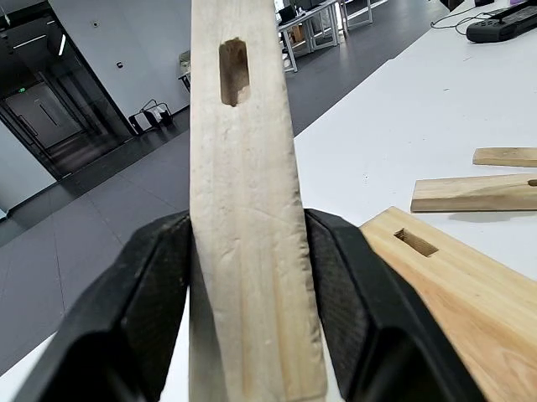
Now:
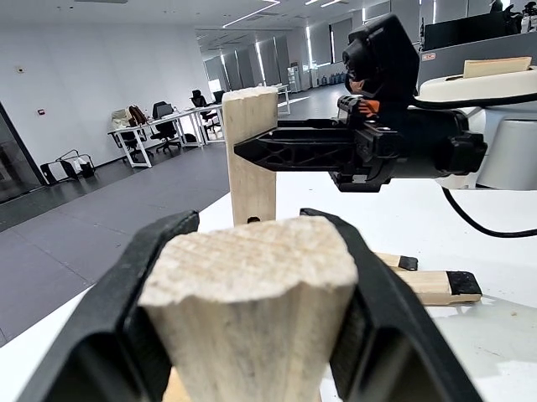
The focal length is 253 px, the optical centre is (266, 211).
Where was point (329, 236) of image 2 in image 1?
moved
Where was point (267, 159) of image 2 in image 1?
moved
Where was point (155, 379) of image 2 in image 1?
on the gripper
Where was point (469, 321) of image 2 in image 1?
out of view
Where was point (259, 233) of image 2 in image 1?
moved
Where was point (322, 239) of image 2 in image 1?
moved
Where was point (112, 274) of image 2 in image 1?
on the gripper
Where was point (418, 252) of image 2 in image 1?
out of view
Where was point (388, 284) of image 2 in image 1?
on the gripper
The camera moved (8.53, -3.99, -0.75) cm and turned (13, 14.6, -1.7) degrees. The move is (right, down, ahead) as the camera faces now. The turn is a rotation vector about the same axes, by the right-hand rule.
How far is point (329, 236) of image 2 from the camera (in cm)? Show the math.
In image 1: it moved, so can't triangulate
Depth ≈ 6.7 cm
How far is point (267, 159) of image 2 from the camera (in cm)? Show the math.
In image 1: it moved, so can't triangulate
Depth ≈ 18.5 cm
